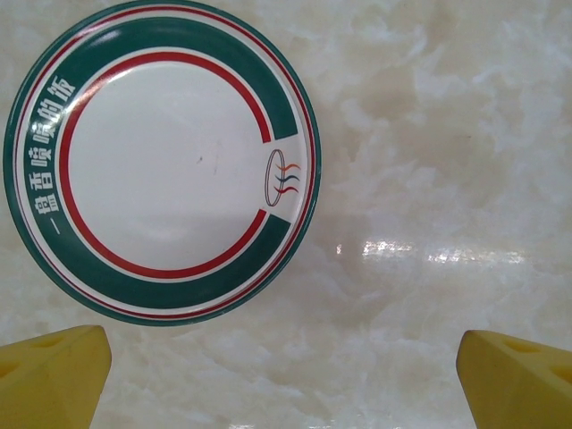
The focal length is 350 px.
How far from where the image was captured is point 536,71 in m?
0.23

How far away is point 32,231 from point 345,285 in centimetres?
20.3

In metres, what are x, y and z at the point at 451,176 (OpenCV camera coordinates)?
(0.113, -0.027, 0.231)

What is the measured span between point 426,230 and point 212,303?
5.80 inches

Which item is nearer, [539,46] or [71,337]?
[71,337]

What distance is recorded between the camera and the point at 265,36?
0.24 meters

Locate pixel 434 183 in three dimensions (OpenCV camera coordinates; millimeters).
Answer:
(103, -22, 232)

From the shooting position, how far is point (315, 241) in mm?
239

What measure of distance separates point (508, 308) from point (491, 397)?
18.3 cm

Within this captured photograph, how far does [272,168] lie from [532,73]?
0.18 meters

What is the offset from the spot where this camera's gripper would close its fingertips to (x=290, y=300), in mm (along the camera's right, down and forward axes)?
(7, 23, 147)

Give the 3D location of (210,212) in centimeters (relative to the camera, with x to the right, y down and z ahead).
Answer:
(-4.6, -0.3, 23.4)

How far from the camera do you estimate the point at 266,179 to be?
0.23 meters

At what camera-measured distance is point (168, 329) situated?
0.25 metres

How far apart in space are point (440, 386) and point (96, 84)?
301 millimetres

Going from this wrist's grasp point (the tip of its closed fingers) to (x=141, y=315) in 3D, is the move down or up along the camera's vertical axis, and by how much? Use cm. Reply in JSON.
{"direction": "down", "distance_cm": 2.7}

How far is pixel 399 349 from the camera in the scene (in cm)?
23.7

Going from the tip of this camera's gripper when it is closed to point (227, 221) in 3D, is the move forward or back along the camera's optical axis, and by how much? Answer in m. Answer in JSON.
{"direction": "forward", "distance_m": 0.136}

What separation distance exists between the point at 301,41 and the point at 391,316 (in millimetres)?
195

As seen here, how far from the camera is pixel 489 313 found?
0.23 m

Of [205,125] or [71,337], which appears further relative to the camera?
[205,125]

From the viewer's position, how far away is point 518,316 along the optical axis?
231 millimetres

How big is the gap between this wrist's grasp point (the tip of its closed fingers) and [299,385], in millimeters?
170

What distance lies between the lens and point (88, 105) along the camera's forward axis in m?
0.23
